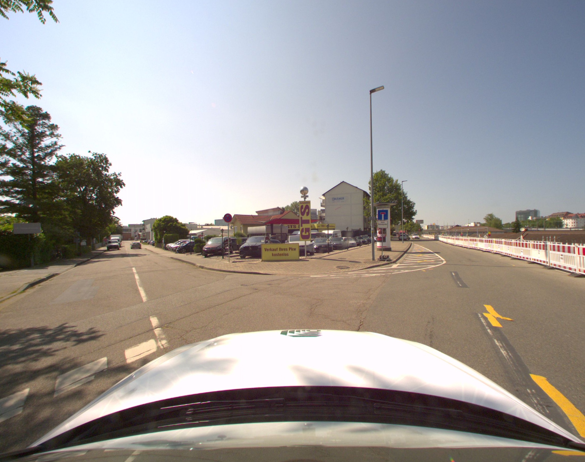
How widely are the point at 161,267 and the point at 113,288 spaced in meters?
6.64

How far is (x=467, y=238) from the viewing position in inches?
969

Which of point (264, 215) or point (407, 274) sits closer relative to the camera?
point (407, 274)

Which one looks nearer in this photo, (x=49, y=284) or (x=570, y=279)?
(x=570, y=279)

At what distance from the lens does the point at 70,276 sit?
12304mm

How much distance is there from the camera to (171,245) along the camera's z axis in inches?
1548

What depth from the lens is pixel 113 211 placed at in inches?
1397

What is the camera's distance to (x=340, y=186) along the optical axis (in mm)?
64322

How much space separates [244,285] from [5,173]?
3083 cm

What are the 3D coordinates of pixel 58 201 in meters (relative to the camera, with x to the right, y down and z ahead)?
(-25.48, -3.20, 27.67)

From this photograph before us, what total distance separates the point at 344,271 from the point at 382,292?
5164mm

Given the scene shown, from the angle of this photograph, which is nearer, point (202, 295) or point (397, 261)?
point (202, 295)

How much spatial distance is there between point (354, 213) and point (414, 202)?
14.8 meters

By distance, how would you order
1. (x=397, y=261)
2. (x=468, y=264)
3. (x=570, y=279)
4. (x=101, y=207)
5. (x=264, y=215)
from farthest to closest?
(x=264, y=215)
(x=101, y=207)
(x=397, y=261)
(x=468, y=264)
(x=570, y=279)

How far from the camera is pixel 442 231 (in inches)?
2108

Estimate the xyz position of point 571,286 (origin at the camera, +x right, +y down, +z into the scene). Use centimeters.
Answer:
(756, 149, 651)

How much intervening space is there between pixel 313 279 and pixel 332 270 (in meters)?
2.94

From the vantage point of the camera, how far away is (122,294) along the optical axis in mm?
7440

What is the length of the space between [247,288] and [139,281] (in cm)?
488

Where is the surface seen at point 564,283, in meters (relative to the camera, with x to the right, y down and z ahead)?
(7.93, 1.50, 6.99)

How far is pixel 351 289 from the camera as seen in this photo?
725 centimetres

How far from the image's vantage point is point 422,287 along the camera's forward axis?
7.05 m

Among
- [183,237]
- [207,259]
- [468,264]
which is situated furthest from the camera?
[183,237]
